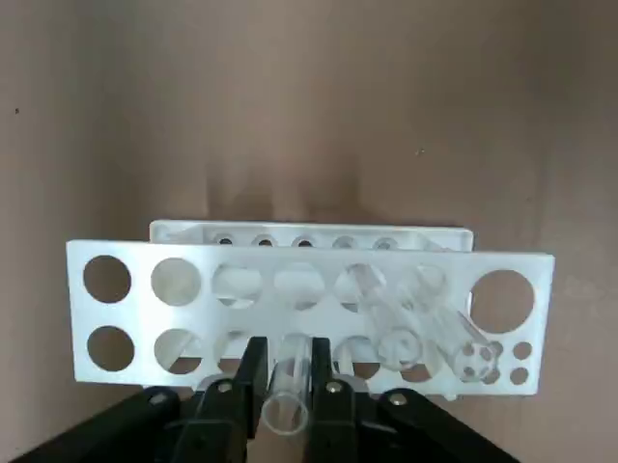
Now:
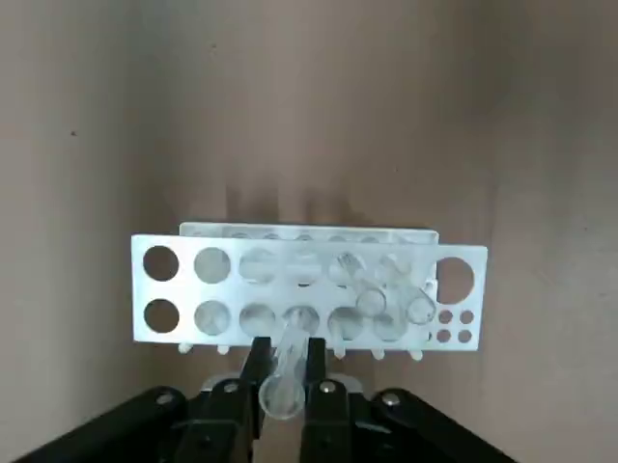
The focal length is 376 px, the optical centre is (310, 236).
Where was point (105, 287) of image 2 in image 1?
[63, 299]
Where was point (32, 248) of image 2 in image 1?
out of view
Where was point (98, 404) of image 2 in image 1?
hidden
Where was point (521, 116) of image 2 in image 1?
[581, 81]
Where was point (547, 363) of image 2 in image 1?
[602, 389]
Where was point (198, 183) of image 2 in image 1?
[172, 171]
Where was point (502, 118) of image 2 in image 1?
[555, 84]
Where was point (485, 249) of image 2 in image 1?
[549, 258]
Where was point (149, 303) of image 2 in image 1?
[93, 331]
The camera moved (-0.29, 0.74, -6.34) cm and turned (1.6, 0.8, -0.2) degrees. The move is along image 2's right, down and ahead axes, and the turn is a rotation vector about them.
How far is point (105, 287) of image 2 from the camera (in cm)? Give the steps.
Match in image 1: (63, 299)
Lens distortion: small
Without the rotation = (63, 299) rotated by (-1.6, -0.8, 0.2) degrees = (54, 310)
Parallax in x = 54 - 105 = -51 px
Pixels from centre = 54 - 310 = -256 px
Depth = (focal length * move right - pixels from centre * move ahead) / parallax = (376 * (-0.29) - (-256) * (-6.34)) / (-51) = (-109.04 - 1623.04) / (-51) = -1732.08 / (-51) = 34.0 cm
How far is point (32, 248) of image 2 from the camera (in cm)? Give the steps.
Match in image 1: out of view, so can't triangulate
Depth by eye: about 32.8 cm
